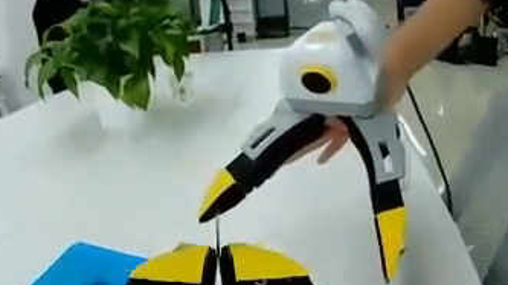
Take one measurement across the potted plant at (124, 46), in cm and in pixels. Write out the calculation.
True span ≈ 29.2 cm
Opposite edges: (71, 90), (173, 7)
Apparent span = √((173 - 71)² + (90 - 7)²) = 132 px
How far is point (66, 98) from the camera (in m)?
1.127
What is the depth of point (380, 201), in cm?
19.3
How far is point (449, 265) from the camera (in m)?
0.225
